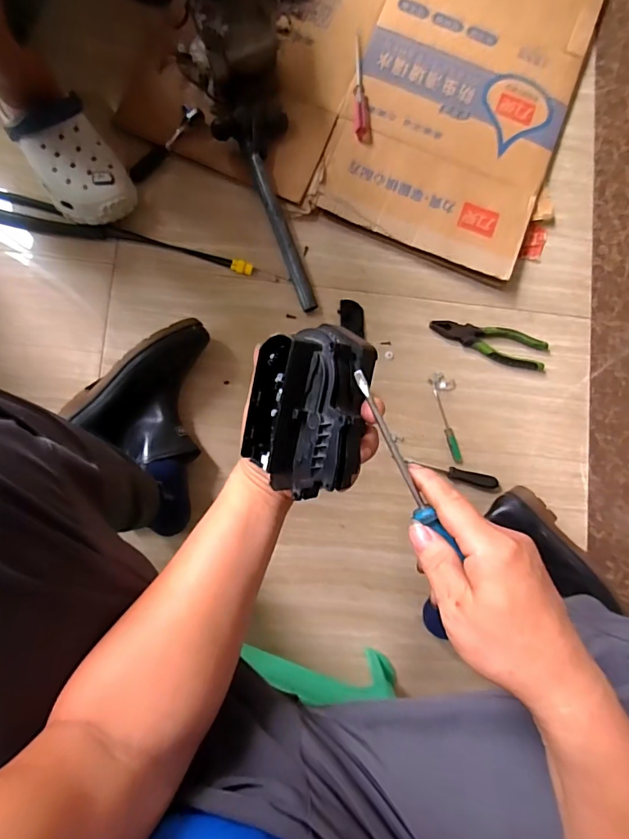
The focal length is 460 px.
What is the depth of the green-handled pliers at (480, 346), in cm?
77.7
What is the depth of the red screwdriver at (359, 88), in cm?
78.1
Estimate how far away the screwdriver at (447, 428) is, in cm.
76.3
